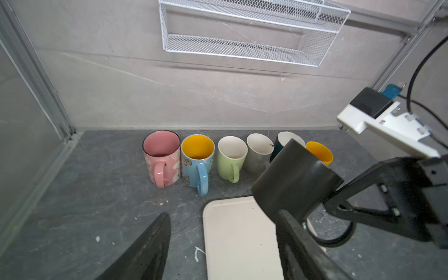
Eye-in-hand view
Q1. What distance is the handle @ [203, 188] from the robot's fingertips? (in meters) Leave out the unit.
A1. 0.275

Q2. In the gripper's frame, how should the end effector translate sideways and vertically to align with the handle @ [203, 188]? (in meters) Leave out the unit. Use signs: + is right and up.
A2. (-0.044, -0.177)

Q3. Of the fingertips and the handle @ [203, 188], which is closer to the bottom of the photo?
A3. the fingertips

